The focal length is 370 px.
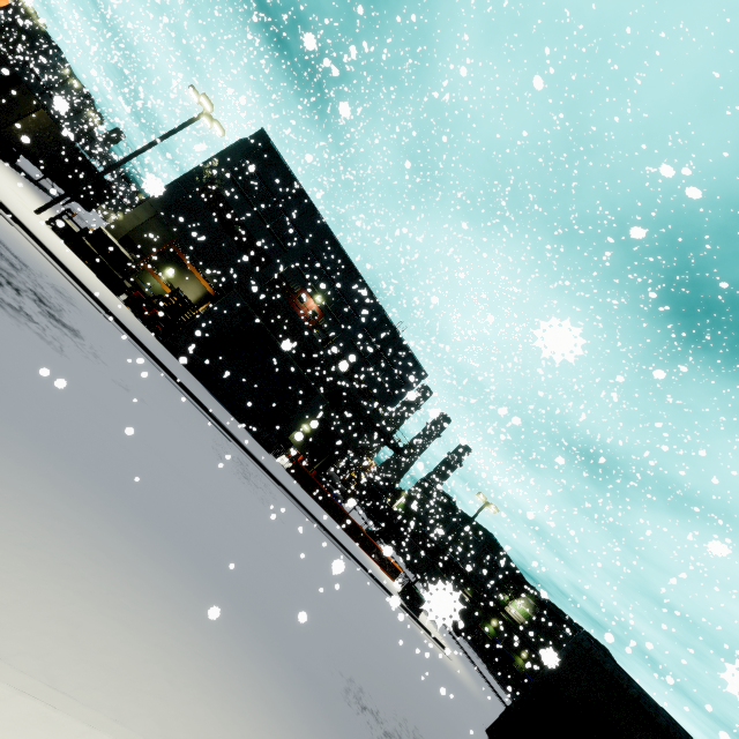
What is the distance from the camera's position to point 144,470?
7.82 meters

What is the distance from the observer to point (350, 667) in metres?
9.26

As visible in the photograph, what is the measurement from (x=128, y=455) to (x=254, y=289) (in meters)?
4.40

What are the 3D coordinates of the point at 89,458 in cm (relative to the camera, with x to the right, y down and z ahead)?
(-483, 154, 638)

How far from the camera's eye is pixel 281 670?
21.3 ft

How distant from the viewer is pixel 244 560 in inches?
341

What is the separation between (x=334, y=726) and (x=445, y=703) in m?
11.4

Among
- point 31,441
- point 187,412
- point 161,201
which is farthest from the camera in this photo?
point 161,201

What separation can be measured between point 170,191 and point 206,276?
20.0 feet

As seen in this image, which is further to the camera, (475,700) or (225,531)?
(475,700)

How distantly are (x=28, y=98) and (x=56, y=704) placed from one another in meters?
28.6

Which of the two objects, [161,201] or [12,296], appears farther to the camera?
[161,201]

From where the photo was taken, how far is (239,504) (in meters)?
11.6

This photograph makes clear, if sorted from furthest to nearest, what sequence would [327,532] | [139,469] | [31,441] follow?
[327,532]
[139,469]
[31,441]

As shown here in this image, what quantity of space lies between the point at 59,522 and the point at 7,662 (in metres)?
1.93

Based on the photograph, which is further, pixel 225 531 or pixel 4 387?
pixel 225 531

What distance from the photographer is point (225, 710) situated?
4.71 meters

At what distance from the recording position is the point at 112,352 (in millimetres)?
12195

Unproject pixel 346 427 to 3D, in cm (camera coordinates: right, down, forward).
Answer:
(-199, 515, 3262)

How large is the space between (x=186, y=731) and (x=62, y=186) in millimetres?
35798

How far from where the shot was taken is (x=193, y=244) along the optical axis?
89.2ft

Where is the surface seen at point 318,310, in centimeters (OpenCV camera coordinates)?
(-438, -507, 3153)

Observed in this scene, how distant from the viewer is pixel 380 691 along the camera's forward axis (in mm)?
9820
